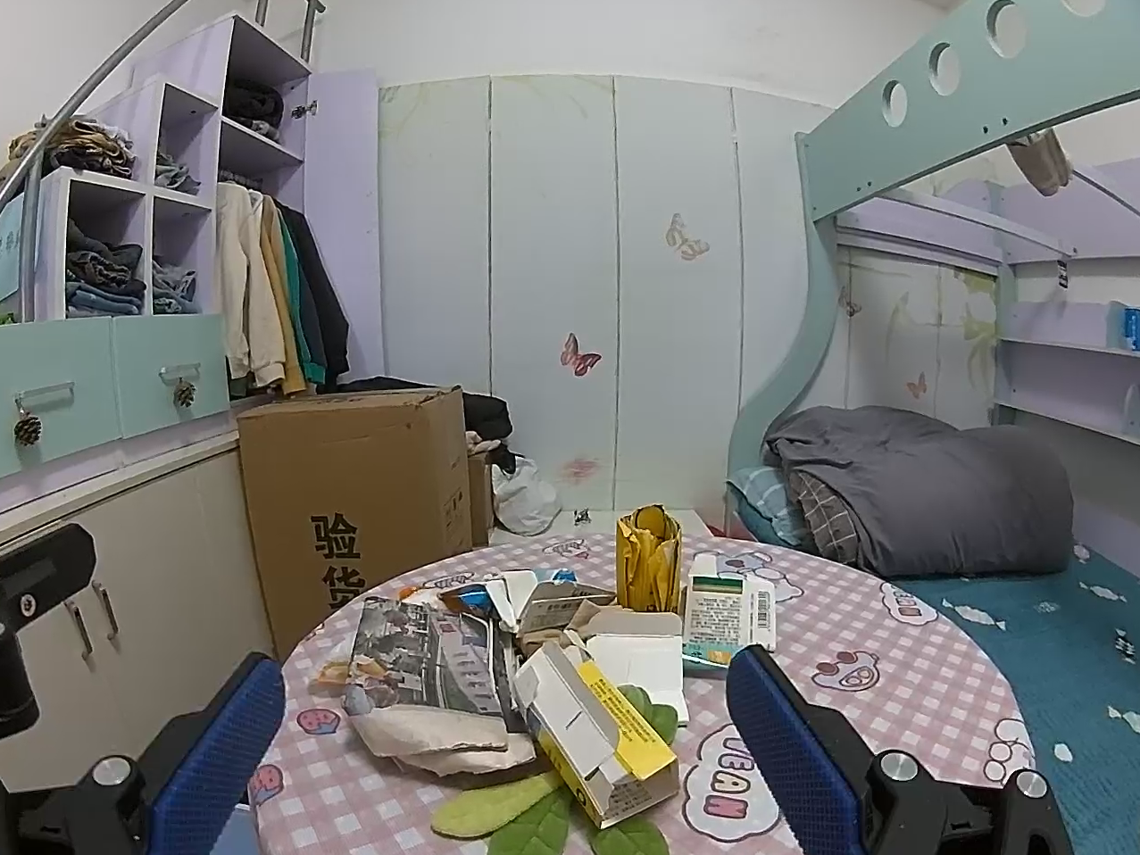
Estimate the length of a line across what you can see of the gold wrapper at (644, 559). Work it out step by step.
Physical size: about 4.7 cm
Edges: (616, 559), (679, 559)
Apparent size = 679 - 616 = 63 px
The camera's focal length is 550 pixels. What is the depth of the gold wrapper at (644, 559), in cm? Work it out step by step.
Distance from the camera = focal length * physical size / apparent size = 550 * 4.7 / 63 = 41.0 cm
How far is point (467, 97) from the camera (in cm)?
145.3
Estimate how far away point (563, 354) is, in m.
1.66
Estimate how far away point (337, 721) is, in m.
0.32
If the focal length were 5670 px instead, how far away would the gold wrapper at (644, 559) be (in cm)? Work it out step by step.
Distance from the camera = focal length * physical size / apparent size = 5670 * 4.7 / 63 = 423.0 cm
